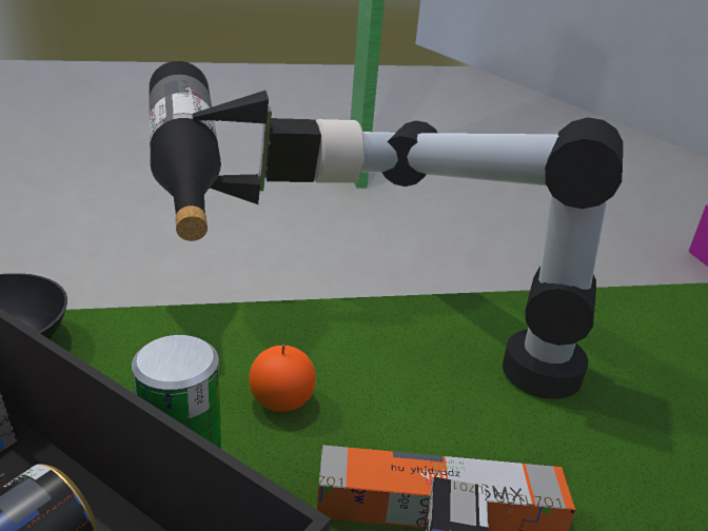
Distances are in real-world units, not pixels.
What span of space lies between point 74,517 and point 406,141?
0.54m

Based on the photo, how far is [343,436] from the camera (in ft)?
2.02

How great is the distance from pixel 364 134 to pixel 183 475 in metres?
0.47

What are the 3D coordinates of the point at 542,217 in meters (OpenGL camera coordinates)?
(0.785, 0.201, -2.818)

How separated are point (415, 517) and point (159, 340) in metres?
0.25

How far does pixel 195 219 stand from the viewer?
0.62 meters

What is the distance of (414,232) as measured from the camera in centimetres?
261.0

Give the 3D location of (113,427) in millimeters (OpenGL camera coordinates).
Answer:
(-182, -122, -492)

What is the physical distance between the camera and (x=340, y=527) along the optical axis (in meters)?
0.53

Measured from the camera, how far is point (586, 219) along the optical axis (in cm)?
60.6

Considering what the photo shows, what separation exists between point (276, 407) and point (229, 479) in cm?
18.9

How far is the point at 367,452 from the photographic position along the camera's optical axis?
0.55m

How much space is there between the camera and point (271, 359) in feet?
2.02

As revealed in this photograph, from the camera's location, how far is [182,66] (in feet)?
2.67

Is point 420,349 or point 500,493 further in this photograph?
point 420,349

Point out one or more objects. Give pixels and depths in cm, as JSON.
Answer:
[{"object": "box", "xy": [408, 486], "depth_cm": 52.2}, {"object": "bottle", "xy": [183, 143], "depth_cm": 68.4}]

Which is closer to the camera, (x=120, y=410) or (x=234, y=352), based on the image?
(x=120, y=410)

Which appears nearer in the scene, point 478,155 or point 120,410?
point 120,410
